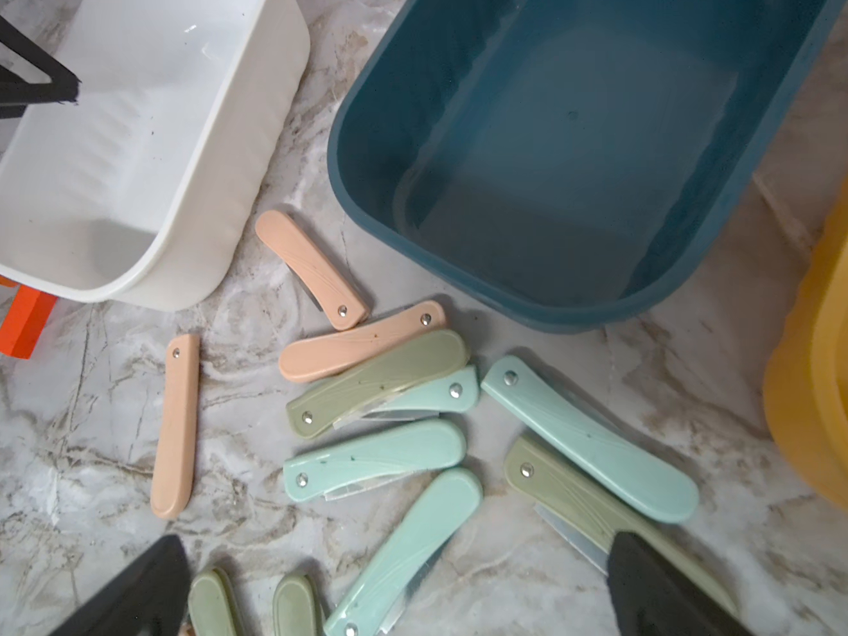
> Gripper pointing at the mint knife at (408, 555) with under 5 cm of offset from its axis? Reply YES or NO.
NO.
> What is the distance that the fingertips are from the sage knife at (559, 494)? In centimetres, please. Leave out the unit.
11.8
